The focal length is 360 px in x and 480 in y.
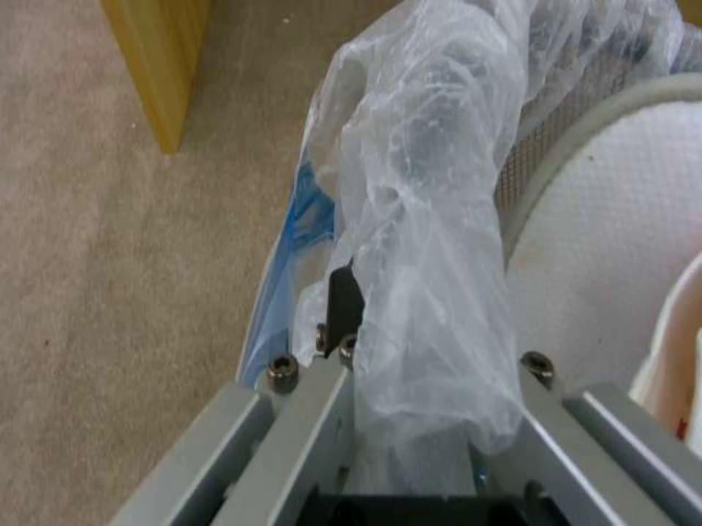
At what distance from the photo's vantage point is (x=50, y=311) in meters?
0.461

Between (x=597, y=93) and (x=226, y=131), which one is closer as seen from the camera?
(x=597, y=93)

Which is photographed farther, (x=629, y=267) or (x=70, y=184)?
(x=70, y=184)

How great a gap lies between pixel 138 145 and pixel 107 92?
0.404ft

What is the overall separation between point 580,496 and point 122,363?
0.506 meters

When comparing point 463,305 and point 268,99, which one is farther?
point 268,99

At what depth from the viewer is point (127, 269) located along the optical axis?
0.494 metres

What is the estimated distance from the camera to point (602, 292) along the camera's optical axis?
0.155 m

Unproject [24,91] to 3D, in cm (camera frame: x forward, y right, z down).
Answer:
(61.2, -56.7, -22.0)

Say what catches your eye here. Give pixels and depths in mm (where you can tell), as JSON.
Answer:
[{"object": "white slipper", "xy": [599, 241], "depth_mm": 154}, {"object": "crinkly whitish bag", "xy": [424, 241]}]

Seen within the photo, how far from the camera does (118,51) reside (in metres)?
0.670

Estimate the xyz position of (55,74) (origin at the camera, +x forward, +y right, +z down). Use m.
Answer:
(0.633, -0.532, -0.250)

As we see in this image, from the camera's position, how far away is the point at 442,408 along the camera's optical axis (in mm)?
83

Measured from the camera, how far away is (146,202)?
54.0 cm

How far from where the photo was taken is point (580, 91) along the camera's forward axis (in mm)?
155

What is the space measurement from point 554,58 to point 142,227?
1.783ft

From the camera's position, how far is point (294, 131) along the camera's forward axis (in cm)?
61.7
